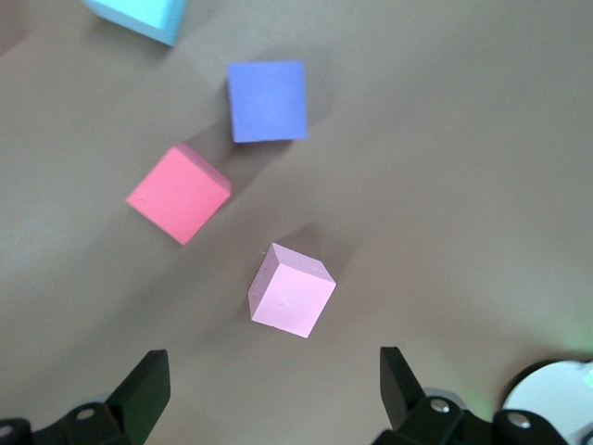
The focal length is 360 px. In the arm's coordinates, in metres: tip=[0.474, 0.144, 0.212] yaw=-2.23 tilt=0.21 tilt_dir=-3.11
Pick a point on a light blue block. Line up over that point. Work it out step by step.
Light blue block: pixel (155, 19)
Where the gripper would land: (257, 225)
Offset right in the picture ≈ -0.068 m
Offset up in the picture ≈ 0.175 m
Picture right, in the arm's axes = (cos(yaw), sin(yaw)) = (cos(-2.23), sin(-2.23)) = (-0.612, -0.790)
Picture up, in the arm's axes = (-sin(yaw), cos(yaw)) = (0.790, -0.612)
Move = offset right × picture right + offset up × picture up = -0.068 × (-0.612, -0.790) + 0.175 × (0.790, -0.612) = (0.180, -0.053) m
Goal = tip + move = (0.474, 0.144) + (0.180, -0.053) = (0.654, 0.091) m
Length of the move = √(0.180² + (-0.053)²) = 0.188 m
Lined up to begin with (within 0.02 m)? 0.188 ≥ 0.02, so no
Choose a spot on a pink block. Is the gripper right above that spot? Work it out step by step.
Pink block: pixel (183, 190)
Where the gripper would land: (257, 225)
Offset right in the picture ≈ -0.060 m
Offset up in the picture ≈ 0.050 m
Picture right, in the arm's axes = (cos(yaw), sin(yaw)) = (cos(-2.23), sin(-2.23)) = (-0.612, -0.790)
Picture up, in the arm's axes = (-sin(yaw), cos(yaw)) = (0.790, -0.612)
Move = offset right × picture right + offset up × picture up = -0.060 × (-0.612, -0.790) + 0.050 × (0.790, -0.612) = (0.076, 0.017) m
Goal = tip + move = (0.474, 0.144) + (0.076, 0.017) = (0.550, 0.161) m
Length of the move = √(0.076² + 0.017²) = 0.078 m
Lined up (within 0.02 m)? 0.078 ≥ 0.02, so no
